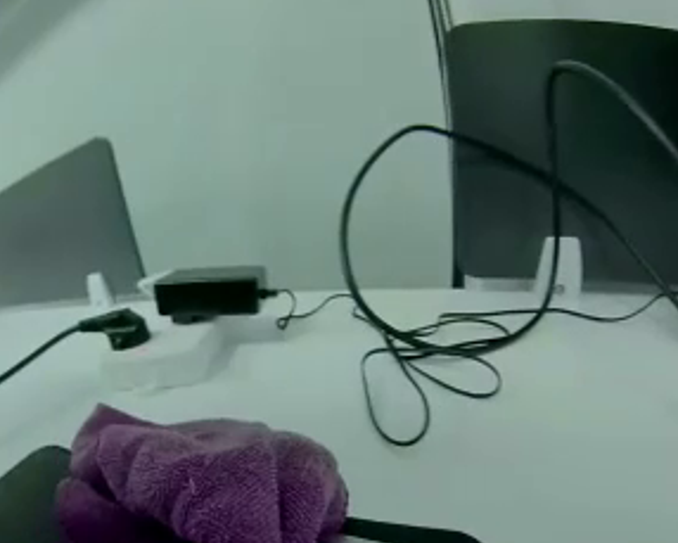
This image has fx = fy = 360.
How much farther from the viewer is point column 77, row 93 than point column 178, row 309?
~45.1 centimeters
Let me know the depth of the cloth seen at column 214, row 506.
~7.6 centimeters
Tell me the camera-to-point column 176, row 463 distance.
~8.2 centimeters
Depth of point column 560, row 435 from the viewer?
~16.4 centimeters
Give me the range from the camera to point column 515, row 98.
~32.0 centimeters
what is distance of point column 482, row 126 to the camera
~33.5 centimeters
